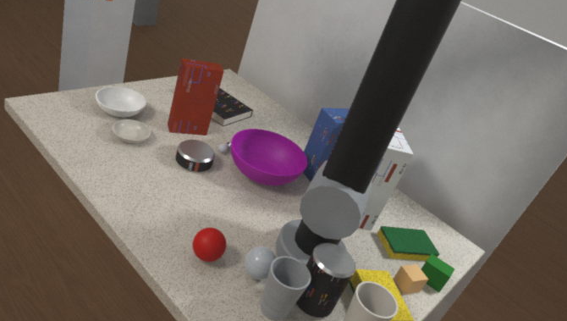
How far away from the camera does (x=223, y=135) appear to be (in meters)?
1.19

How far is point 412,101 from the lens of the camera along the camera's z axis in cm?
122.1

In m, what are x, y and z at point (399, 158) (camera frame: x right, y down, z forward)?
(0.230, -0.004, 0.951)

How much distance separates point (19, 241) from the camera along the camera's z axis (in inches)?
69.26

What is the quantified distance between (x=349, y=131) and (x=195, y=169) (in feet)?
1.33

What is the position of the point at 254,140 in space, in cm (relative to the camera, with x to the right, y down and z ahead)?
(-7.2, -5.0, 114.4)

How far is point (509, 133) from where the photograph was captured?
3.581 ft

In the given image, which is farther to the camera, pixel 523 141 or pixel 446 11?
pixel 523 141

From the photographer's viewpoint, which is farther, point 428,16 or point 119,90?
point 119,90

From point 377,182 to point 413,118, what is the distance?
1.069ft

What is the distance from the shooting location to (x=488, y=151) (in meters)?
1.13

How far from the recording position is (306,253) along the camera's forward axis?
874 millimetres

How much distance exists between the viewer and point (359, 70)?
129.8cm

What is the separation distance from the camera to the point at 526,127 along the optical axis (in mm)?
1066

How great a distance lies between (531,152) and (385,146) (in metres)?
0.50

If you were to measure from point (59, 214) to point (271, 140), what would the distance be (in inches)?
48.42

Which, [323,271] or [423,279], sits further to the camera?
[423,279]

